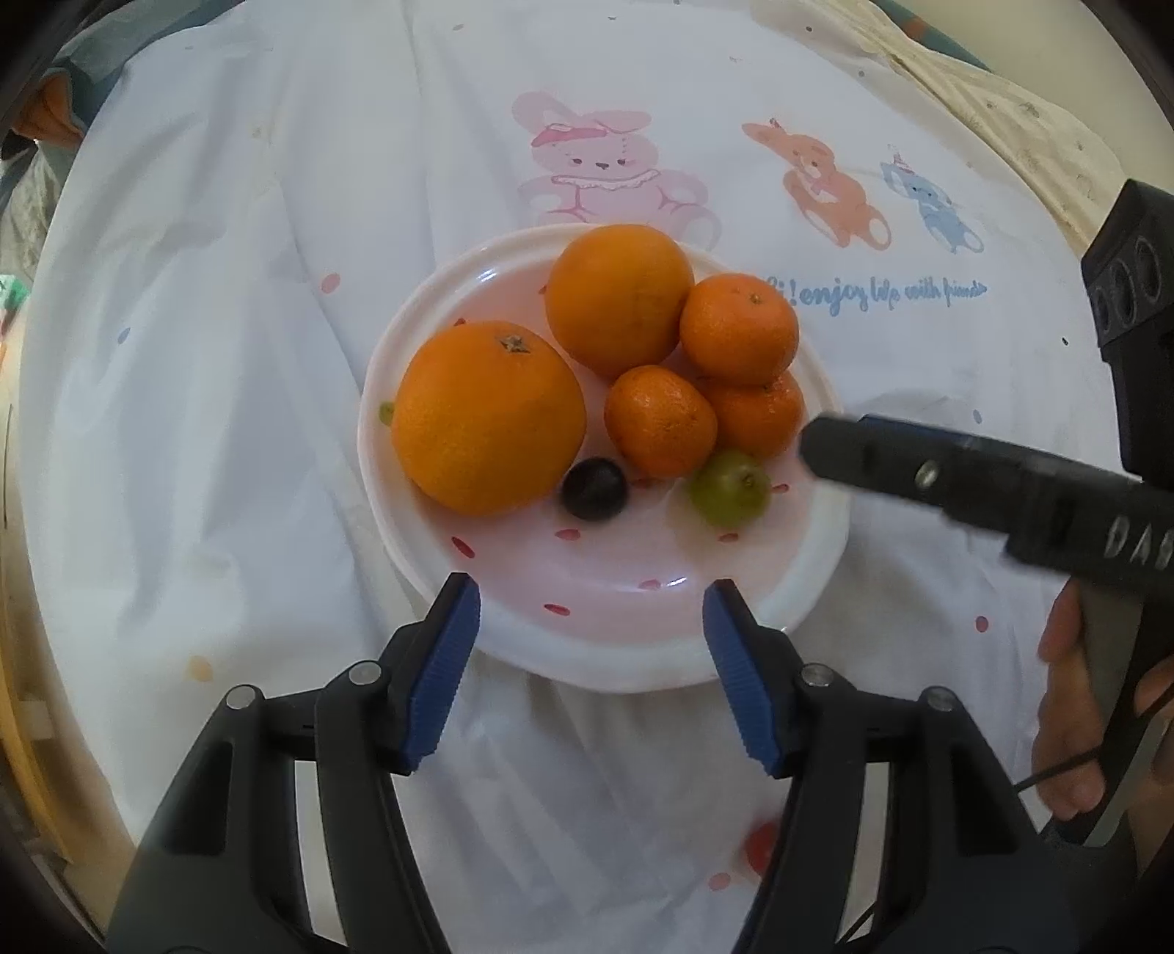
Measured across, the green fruit located at (731,488) comes to twenty-nine millimetres.
The image puts the pink spotted plate at a depth of one hundred fifty-three millimetres.
